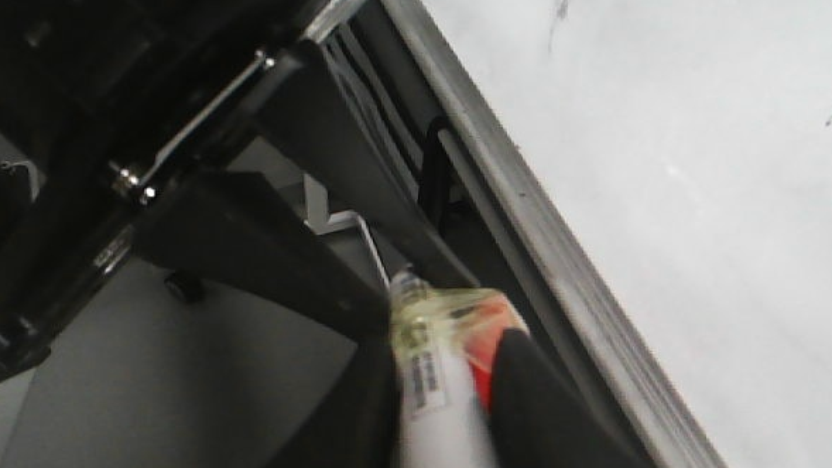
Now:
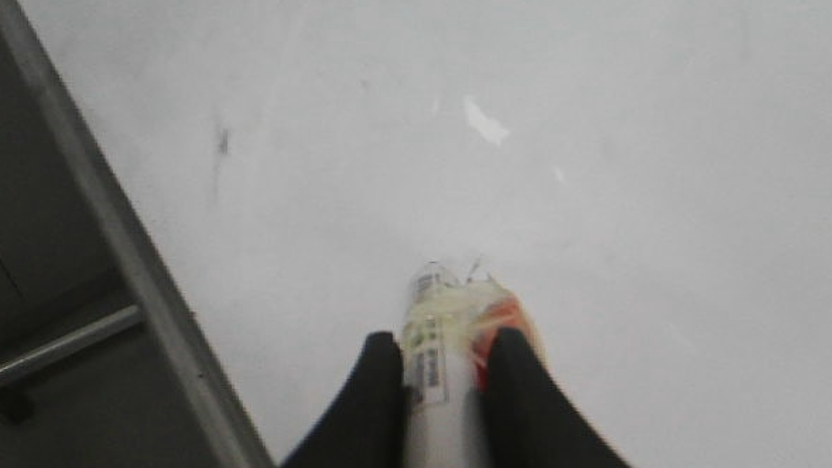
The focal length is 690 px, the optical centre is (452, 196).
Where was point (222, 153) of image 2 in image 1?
[560, 17]
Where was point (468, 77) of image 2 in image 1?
out of view
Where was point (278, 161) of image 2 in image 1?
[622, 23]
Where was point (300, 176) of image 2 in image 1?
[644, 34]
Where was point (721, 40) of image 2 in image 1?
out of view
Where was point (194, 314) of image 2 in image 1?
[517, 147]
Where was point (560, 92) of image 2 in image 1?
out of view
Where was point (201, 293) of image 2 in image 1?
[526, 131]
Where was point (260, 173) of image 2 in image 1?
[600, 32]
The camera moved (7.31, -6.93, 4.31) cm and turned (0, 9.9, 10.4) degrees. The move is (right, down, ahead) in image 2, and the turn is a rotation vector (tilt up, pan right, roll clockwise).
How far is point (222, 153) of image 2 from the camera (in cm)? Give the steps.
Match in image 1: (560, 17)
Lens distortion: small
Corrected for the turn = (560, 17) rotated by (0, -9.9, -10.4) degrees = (407, 13)
Shift in x = 407 − 222 = 185 px
Pixels from centre = 407 − 452 = -45 px
Depth = (focal length × move right − pixels from centre × move ahead) / shift = (690 × 7.31 − (-45) × 4.31) / 185 = (5043.9 − (-193.95)) / 185 = 5237.85 / 185 = 28.3 cm
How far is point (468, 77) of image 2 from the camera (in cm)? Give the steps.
Match in image 1: out of view, so can't triangulate
Estimated depth ≈ 22.5 cm
